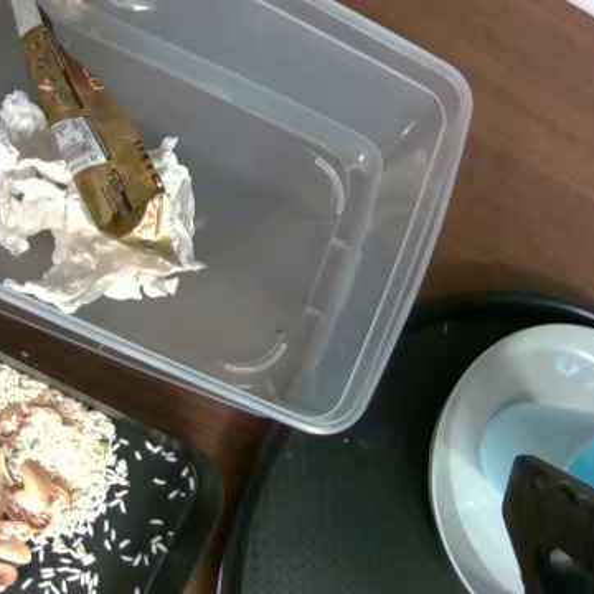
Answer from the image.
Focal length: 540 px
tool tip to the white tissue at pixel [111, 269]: 18.8 centimetres
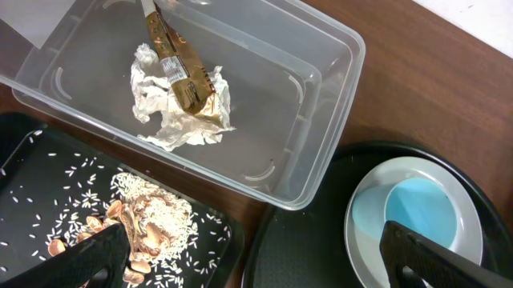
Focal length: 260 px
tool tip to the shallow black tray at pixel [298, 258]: 24.0 centimetres
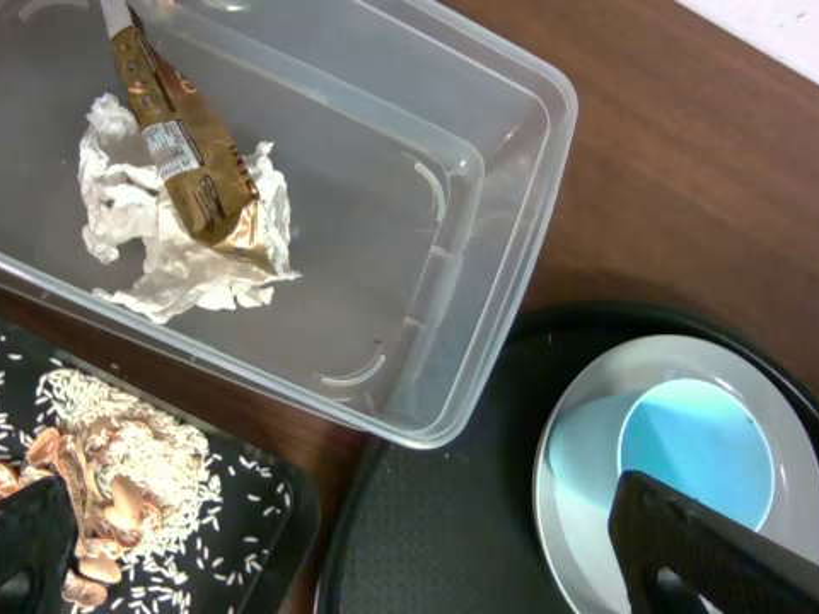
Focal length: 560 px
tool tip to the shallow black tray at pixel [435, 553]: 24.1 centimetres
